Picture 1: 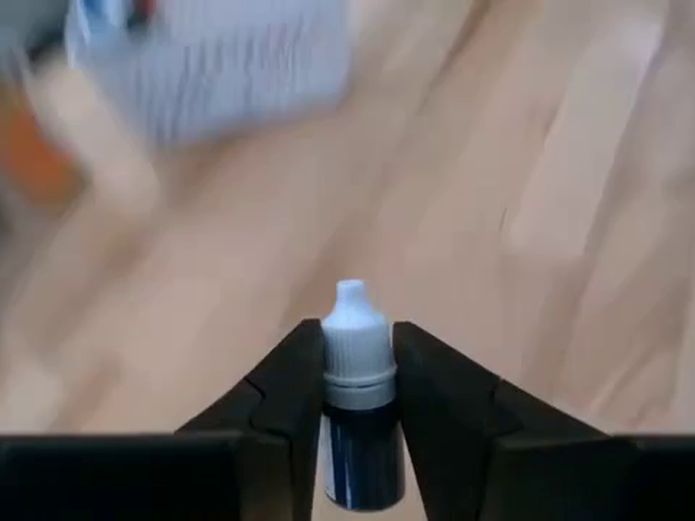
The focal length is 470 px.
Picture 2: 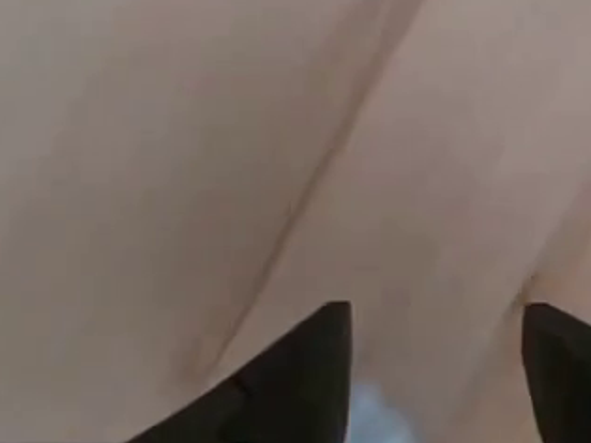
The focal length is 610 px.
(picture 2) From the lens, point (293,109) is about 11 centimetres away.
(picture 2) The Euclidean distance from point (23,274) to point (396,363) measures 7 centimetres.
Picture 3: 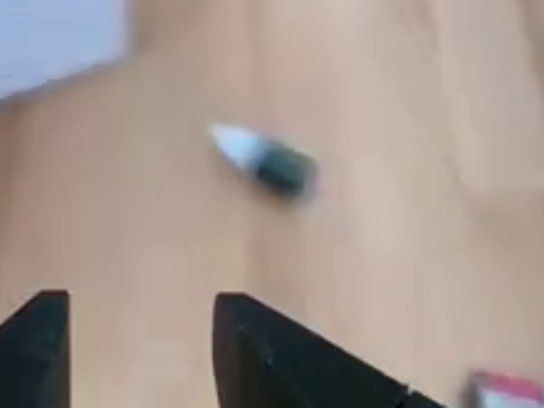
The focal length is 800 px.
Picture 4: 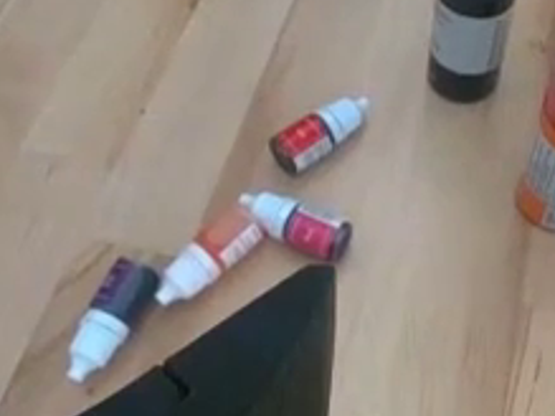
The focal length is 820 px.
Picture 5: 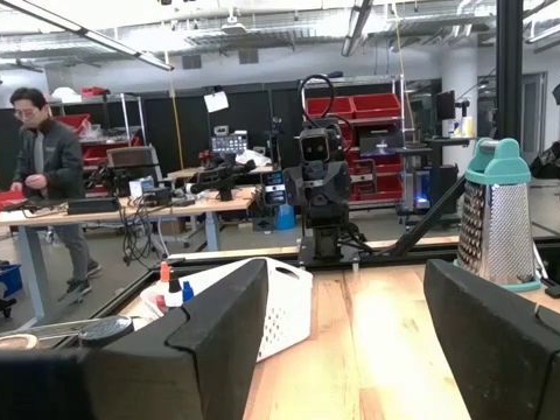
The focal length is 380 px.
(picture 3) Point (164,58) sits 41 centimetres from the camera.
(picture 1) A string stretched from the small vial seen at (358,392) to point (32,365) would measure 24 centimetres.
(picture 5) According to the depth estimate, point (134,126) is 468 centimetres from the camera.
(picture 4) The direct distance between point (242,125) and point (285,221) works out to 7 centimetres.
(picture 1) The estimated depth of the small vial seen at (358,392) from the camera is 9 centimetres.
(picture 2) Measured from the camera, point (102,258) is 12 centimetres away.
